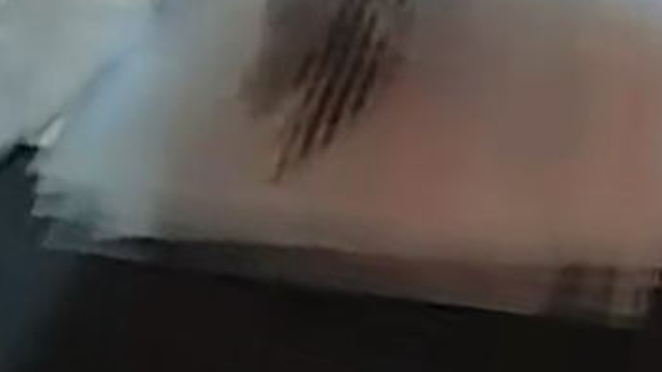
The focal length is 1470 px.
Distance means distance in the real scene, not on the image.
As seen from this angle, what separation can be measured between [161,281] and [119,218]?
38 mm

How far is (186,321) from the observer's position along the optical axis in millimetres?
457

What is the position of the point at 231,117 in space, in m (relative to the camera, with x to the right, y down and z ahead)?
(-0.035, -0.024, 0.521)

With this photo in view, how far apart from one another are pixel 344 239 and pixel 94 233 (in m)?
0.084

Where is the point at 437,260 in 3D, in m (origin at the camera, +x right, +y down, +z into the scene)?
(0.034, 0.024, 0.468)

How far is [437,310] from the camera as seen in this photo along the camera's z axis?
0.447 m

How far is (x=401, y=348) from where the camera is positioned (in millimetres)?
444

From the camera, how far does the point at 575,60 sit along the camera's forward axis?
53.6 centimetres

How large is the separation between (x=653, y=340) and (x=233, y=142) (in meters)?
0.163

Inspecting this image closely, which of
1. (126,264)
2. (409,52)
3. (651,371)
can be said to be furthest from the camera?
(409,52)

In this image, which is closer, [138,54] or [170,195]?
[170,195]

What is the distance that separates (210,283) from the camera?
1.523ft

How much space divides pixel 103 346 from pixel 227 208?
6.3 centimetres

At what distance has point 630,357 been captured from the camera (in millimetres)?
430

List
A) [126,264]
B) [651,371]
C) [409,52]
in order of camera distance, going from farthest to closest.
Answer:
1. [409,52]
2. [126,264]
3. [651,371]

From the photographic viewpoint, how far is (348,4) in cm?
55.2

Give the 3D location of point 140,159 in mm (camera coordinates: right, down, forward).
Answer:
(-66, -9, 512)

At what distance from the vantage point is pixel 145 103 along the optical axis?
1.736ft

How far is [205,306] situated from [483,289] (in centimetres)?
8.7

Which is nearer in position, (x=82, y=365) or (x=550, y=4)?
(x=82, y=365)

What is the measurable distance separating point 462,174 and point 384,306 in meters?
0.067

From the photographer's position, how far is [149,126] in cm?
52.2

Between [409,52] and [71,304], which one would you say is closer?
[71,304]
